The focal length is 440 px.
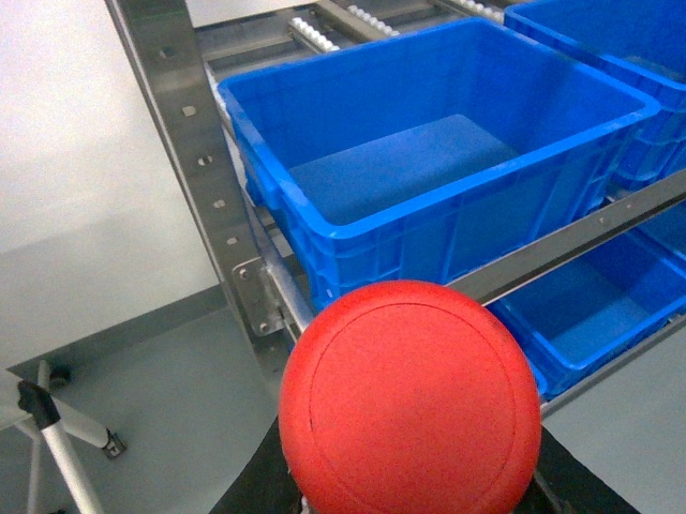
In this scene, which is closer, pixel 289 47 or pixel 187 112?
pixel 187 112

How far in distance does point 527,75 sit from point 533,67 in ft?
0.043

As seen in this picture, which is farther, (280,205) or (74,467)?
(74,467)

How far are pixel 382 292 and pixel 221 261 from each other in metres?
0.454

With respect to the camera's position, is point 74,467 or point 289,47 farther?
point 289,47

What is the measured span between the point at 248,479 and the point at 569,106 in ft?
2.095

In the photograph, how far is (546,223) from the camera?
52.9 cm

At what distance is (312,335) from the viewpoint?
2.60 inches

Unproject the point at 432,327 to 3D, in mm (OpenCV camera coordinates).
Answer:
(12, 10, 67)

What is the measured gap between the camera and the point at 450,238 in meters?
0.433

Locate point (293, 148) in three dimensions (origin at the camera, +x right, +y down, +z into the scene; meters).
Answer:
(-0.091, -0.170, 0.627)

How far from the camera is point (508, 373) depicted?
6.4 cm

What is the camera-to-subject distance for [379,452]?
0.201 feet

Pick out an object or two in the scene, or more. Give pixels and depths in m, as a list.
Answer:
- red button [411, 398]: 0.063 m

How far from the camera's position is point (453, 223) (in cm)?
41.9

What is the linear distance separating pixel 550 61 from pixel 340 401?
2.108 ft

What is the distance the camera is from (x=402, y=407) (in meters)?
0.063

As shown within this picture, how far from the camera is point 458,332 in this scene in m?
0.068
